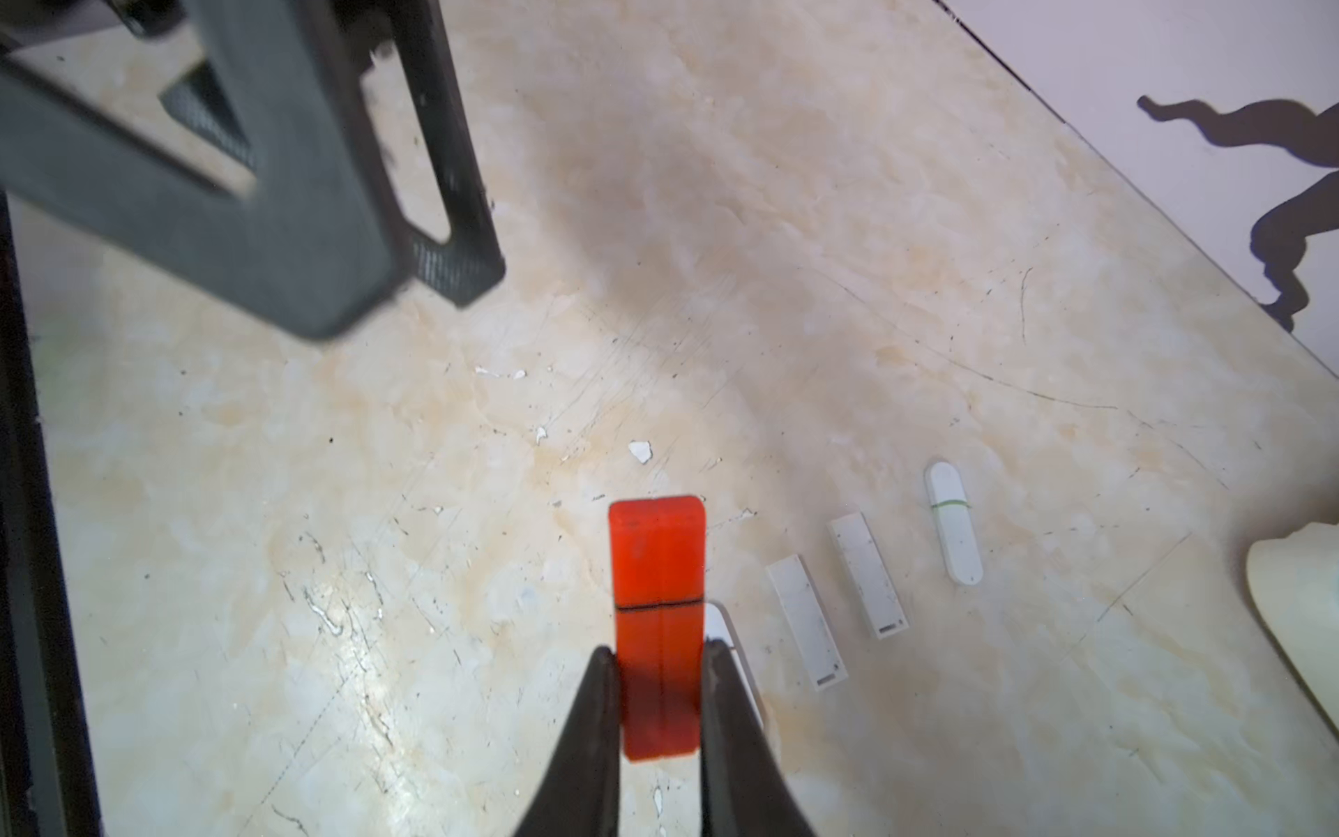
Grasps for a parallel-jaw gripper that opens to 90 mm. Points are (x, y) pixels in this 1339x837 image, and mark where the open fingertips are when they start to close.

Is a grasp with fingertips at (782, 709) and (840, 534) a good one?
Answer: No

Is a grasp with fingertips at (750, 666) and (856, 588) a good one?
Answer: No

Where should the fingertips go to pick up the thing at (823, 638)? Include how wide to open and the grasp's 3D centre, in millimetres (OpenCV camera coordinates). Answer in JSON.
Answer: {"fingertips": [[768, 637], [836, 604]], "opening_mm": 39, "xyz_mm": [75, 101, 234]}

